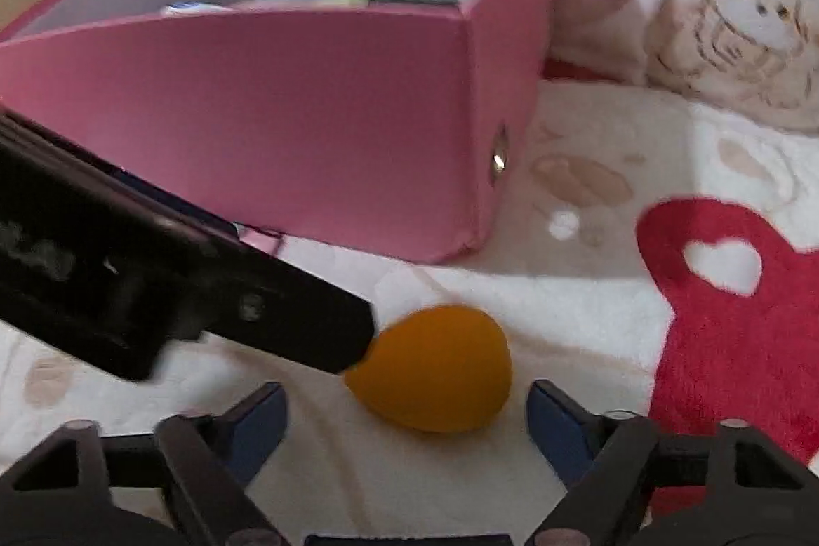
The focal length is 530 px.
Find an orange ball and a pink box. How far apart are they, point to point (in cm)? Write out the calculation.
Orange ball: pixel (438, 371), depth ≈ 14.7 cm
Pink box: pixel (371, 124), depth ≈ 16.1 cm
Gap in the image plane ≈ 7.8 cm
Depth gap = 16.1 - 14.7 = 1.4 cm
Total distance = √(gap in the image plane² + depth gap²) = √(7.8² + 1.4²) = 7.9 cm
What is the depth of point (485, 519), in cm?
13.9
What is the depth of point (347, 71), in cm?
14.7
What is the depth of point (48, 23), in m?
0.241
